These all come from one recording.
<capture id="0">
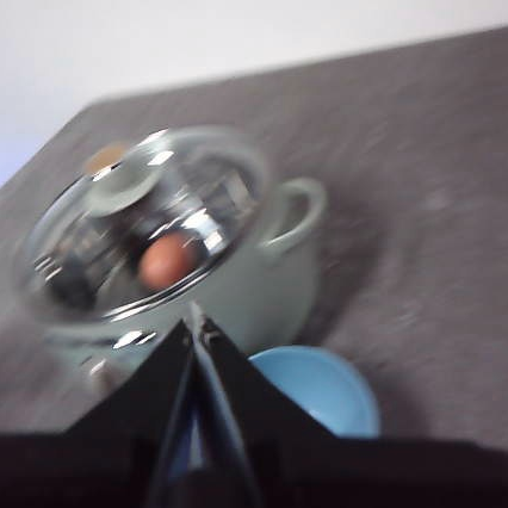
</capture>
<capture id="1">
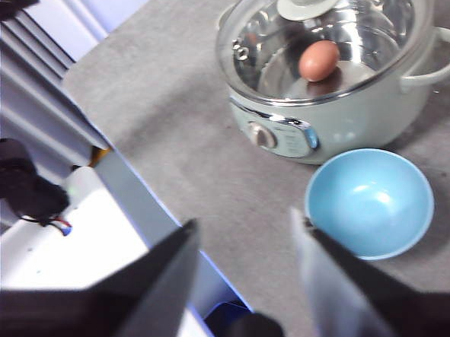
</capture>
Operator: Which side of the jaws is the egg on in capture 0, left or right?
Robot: left
